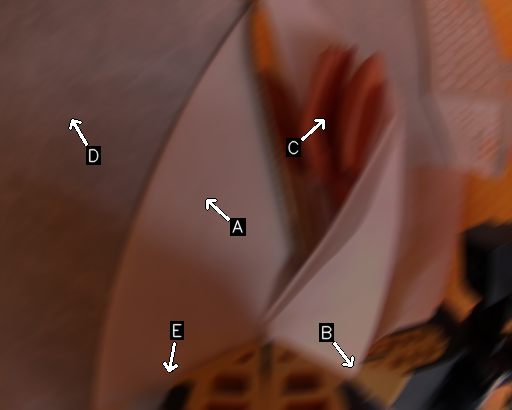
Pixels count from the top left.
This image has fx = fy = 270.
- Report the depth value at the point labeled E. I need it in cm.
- Approximately 6.8 centimeters.
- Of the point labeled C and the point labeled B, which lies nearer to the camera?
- The point labeled C.
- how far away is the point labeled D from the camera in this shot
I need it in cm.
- Approximately 4.3 centimeters.
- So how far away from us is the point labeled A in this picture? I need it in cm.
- Approximately 6.8 centimeters.
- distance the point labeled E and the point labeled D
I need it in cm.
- Approximately 7.3 centimeters.
